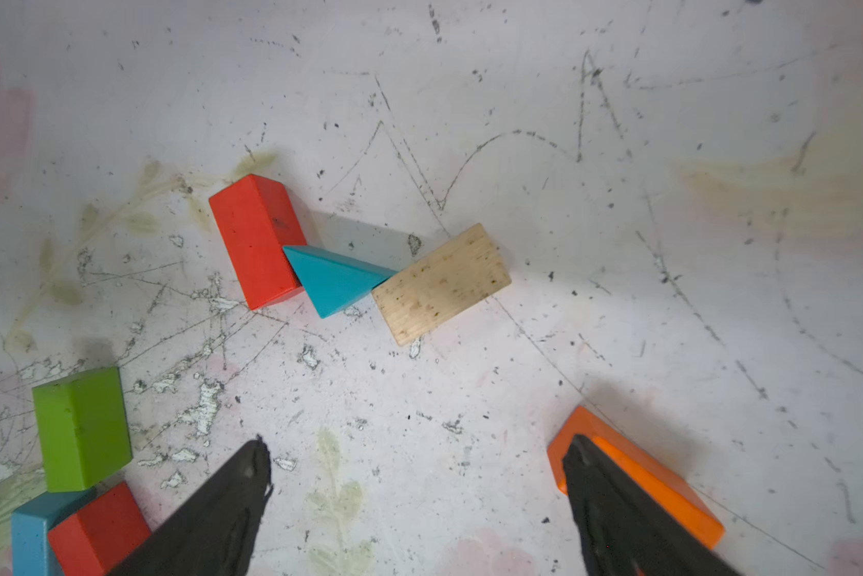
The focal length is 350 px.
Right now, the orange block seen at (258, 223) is 131mm from the gripper tips.
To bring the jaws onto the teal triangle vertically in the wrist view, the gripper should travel 6mm up.
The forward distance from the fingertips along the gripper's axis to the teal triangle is 84mm.
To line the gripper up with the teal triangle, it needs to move 38mm left.
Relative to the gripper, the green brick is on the left.
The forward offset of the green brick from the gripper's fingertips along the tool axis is 85mm.
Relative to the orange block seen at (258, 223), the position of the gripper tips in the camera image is lower.
